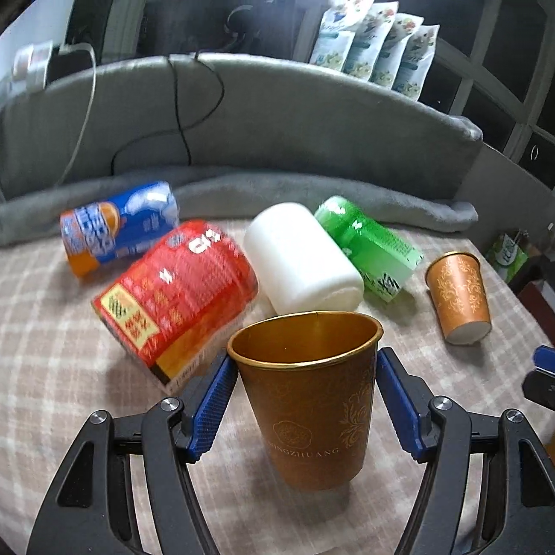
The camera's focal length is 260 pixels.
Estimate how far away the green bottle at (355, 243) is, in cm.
25.5
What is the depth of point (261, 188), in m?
0.303
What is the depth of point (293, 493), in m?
0.129
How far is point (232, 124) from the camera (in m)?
0.268
